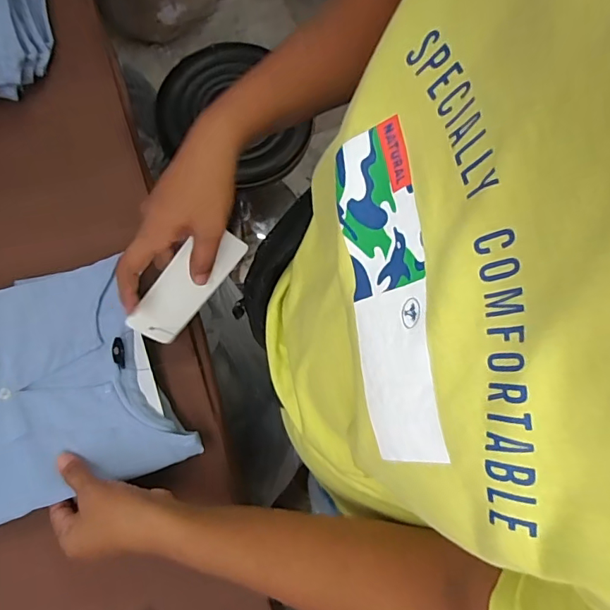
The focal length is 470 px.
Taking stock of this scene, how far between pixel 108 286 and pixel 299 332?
213mm

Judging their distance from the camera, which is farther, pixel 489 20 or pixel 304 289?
pixel 304 289

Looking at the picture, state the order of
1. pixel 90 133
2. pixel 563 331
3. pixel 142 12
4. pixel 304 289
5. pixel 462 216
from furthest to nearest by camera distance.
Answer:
pixel 142 12
pixel 90 133
pixel 304 289
pixel 462 216
pixel 563 331

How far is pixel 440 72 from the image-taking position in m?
0.212

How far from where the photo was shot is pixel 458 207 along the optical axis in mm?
195

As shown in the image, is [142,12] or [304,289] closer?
[304,289]

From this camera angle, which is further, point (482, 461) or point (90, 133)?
point (90, 133)

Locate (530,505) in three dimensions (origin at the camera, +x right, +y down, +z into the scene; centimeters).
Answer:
(7.4, 6.7, 15.7)

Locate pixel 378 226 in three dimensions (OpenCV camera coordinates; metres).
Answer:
(0.034, -0.036, 0.229)

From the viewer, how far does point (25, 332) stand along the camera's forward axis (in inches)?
16.43

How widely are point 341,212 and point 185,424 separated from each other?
0.283 m

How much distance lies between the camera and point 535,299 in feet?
0.535

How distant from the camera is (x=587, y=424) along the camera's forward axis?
0.475ft

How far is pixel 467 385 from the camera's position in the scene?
0.580 ft

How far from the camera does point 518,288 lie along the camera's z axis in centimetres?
17.0

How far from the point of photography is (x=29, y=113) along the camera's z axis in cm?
52.9

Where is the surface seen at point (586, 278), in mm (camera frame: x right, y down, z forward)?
(83, -7, 148)

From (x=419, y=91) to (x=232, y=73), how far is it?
87.7cm

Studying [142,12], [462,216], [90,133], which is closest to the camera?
[462,216]

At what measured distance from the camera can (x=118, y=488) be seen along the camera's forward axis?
0.353m

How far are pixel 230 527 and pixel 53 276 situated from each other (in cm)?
29.9

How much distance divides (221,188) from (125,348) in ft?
0.581

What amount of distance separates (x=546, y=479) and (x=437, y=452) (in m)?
0.038
